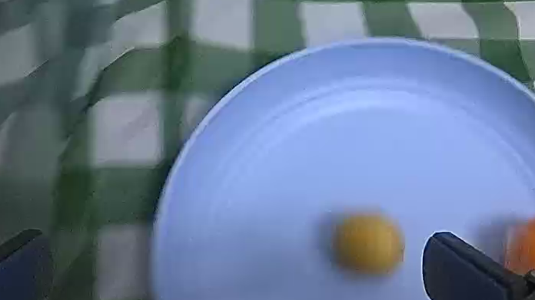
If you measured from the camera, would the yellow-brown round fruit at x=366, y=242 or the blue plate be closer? the yellow-brown round fruit
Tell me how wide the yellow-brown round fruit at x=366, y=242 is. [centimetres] around 2.8 centimeters
